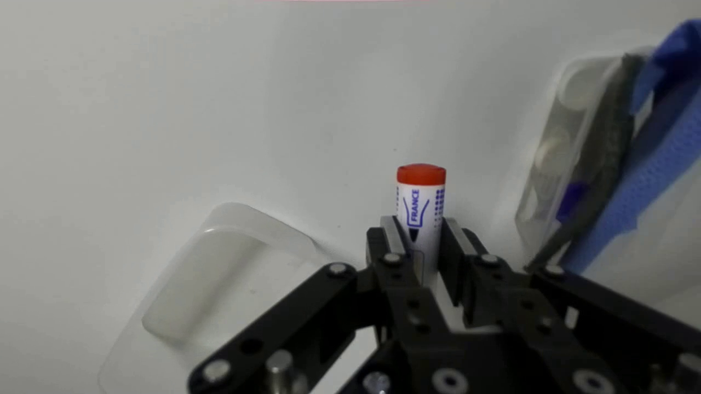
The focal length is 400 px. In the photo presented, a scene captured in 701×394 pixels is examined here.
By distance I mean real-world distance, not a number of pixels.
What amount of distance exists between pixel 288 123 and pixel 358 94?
0.160 ft

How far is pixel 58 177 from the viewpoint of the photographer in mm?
244

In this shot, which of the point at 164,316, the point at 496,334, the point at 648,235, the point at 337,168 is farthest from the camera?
the point at 648,235

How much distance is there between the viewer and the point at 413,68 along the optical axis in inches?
10.18

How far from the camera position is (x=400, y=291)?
0.107 m

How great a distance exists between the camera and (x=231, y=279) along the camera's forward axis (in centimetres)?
31.1

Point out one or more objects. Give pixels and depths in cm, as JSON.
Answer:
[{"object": "marker", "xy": [420, 206], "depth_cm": 15.8}]

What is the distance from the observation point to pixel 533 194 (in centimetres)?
32.2

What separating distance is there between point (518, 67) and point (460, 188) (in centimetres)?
9.7

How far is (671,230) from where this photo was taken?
0.383 meters

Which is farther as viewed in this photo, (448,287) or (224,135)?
(224,135)

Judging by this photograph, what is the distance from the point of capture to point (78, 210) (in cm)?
25.7

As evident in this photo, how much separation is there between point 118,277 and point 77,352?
81mm

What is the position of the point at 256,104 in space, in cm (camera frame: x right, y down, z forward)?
(-5.9, -5.8, 24.9)

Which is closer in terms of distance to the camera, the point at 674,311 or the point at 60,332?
the point at 60,332

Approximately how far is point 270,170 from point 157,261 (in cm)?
10.7

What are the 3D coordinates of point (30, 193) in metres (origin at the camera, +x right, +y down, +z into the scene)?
(-0.195, -0.003, 0.245)

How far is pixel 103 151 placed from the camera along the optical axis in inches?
9.52
